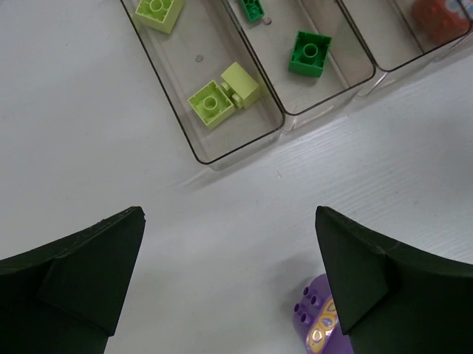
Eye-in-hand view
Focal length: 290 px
**If the yellow-green lego at <240, 86> were spun around to face directly toward the green brick at <311, 48>, which side of the picture would it be facing, left or right?**
right

**From the camera's viewpoint, on which side of the green brick at <311, 48> is the yellow-green lego at <240, 86> not located: right or left?**
right

